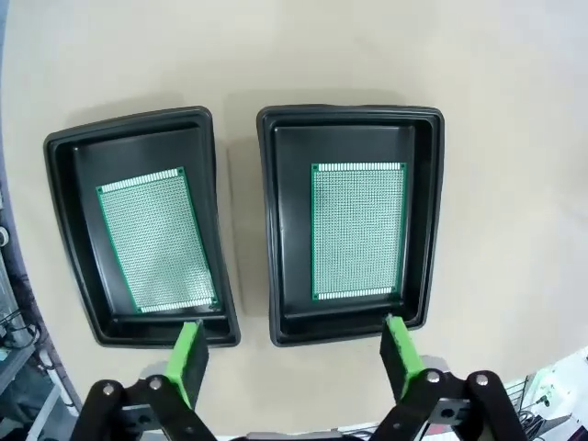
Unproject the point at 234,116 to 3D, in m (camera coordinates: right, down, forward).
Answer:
(-0.045, -0.082, 0.237)

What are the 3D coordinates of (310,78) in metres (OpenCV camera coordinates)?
(0.012, -0.111, 0.234)

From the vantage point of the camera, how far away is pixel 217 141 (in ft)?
0.792

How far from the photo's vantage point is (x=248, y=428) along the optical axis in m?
0.338

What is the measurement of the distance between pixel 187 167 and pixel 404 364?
204 millimetres

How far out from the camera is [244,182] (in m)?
0.253

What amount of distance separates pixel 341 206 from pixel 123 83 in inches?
7.95

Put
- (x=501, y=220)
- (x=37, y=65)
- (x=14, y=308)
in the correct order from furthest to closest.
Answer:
(x=14, y=308) > (x=501, y=220) > (x=37, y=65)

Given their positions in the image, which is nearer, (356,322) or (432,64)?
(432,64)

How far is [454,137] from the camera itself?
25.8 cm

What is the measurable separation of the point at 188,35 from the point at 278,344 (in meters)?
0.258

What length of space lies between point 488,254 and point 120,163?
1.152 feet

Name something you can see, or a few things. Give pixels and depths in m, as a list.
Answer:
- ESD trays (424, 211): 0.250 m

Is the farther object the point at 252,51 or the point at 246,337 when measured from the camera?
the point at 246,337

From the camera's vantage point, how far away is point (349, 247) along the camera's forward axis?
27.9 centimetres

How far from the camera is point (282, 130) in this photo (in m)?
0.240

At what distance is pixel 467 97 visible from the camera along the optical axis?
0.249m

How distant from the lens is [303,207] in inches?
10.32
